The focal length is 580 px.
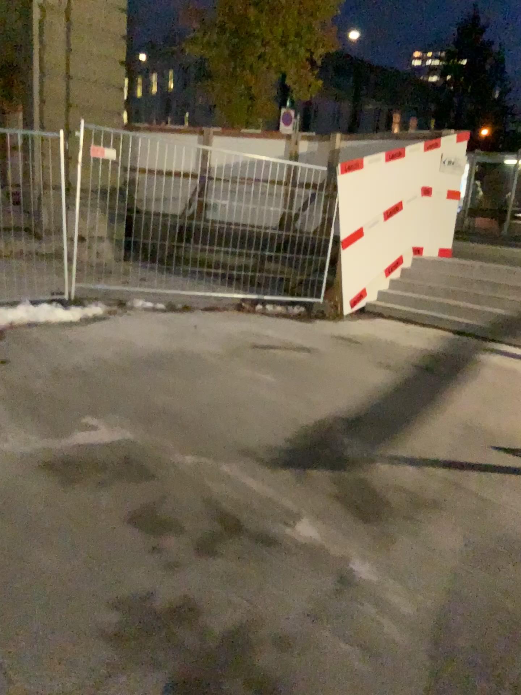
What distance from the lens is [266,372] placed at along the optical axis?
4.76 m

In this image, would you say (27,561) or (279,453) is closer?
(27,561)

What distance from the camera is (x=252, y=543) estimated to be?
8.25 feet

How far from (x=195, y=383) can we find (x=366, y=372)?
1493mm

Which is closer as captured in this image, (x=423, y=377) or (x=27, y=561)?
(x=27, y=561)

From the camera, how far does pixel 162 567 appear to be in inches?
91.3

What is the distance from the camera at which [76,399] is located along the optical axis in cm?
403

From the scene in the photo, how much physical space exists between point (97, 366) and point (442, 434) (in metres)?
2.63

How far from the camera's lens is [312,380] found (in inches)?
184

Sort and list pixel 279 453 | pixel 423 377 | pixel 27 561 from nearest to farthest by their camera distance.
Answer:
pixel 27 561
pixel 279 453
pixel 423 377

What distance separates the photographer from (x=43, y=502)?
275 centimetres

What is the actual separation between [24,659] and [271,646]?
2.59ft

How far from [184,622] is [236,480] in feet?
3.48

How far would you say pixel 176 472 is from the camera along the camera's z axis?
3.12 m

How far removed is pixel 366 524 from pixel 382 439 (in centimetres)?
104

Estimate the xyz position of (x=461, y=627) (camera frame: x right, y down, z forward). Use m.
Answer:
(0.73, 1.03, 2.09)

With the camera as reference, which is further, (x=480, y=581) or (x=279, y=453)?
(x=279, y=453)

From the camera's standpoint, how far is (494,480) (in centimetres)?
321

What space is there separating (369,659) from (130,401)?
256cm

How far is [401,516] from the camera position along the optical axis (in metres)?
2.81

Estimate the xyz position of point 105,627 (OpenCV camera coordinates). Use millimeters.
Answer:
(-528, 987, 1998)

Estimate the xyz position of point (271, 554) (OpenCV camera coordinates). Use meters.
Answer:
(0.05, 0.90, 2.45)

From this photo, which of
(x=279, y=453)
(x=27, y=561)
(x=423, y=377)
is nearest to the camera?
(x=27, y=561)
